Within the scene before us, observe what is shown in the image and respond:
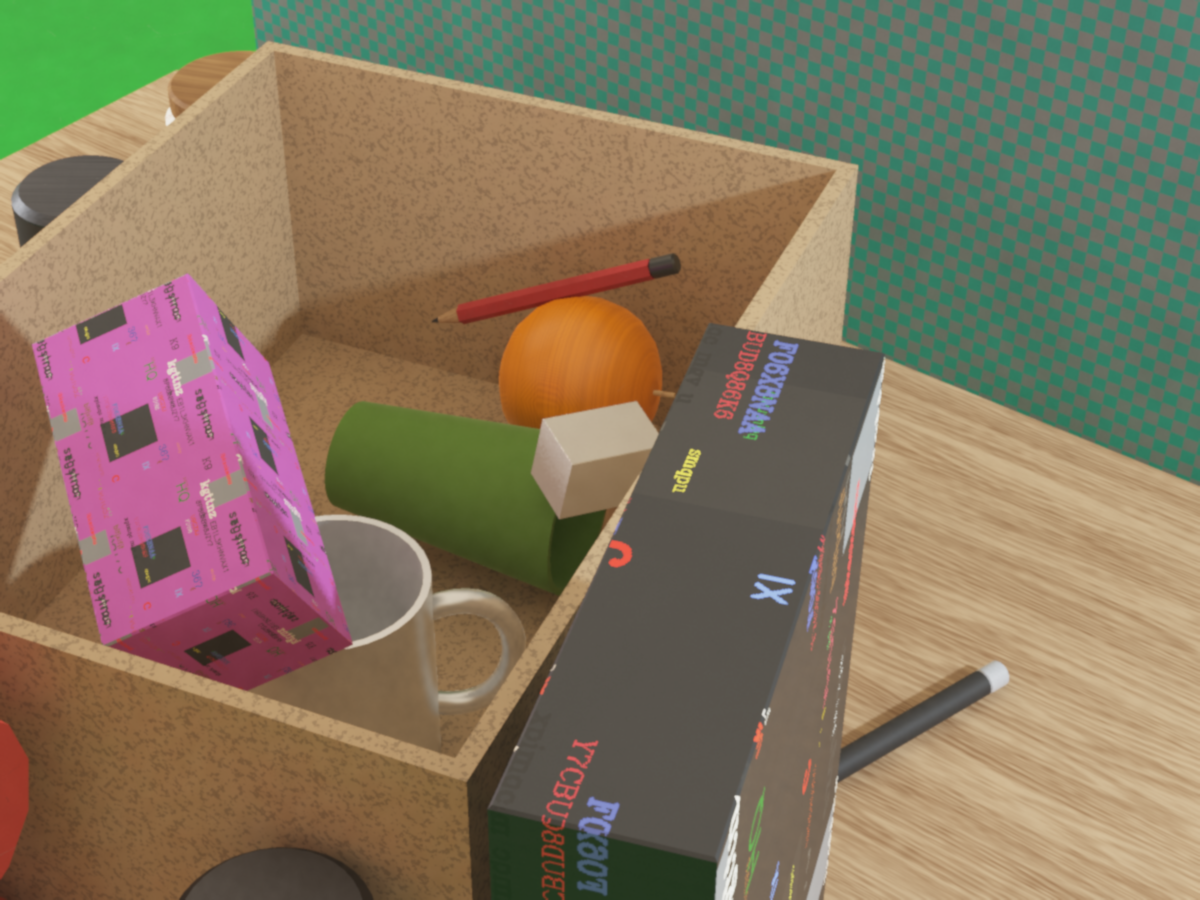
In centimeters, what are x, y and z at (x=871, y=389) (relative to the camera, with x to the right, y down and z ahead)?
(7.6, -1.7, 57.3)

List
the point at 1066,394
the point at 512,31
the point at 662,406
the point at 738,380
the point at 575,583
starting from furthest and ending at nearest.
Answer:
the point at 512,31
the point at 1066,394
the point at 662,406
the point at 575,583
the point at 738,380

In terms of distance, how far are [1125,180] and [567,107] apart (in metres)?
0.296

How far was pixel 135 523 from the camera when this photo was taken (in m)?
0.718

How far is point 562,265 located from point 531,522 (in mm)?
173

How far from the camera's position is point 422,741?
82.8cm

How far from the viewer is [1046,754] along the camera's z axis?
2.832ft

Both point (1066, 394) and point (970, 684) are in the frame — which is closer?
point (970, 684)

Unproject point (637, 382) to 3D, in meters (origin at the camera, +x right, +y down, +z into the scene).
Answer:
(0.017, -0.031, 0.931)

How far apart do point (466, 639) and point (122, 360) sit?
0.758 ft

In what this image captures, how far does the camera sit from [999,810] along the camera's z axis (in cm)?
83.8

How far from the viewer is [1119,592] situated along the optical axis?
37.15 inches

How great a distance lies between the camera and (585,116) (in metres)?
0.945

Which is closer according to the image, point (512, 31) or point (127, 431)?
point (127, 431)

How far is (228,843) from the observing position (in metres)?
0.691

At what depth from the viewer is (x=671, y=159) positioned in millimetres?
940

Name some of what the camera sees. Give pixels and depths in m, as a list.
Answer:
- box [188,492]: 0.718 m
- pencil [563,289]: 0.947 m

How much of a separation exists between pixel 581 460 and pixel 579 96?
464mm
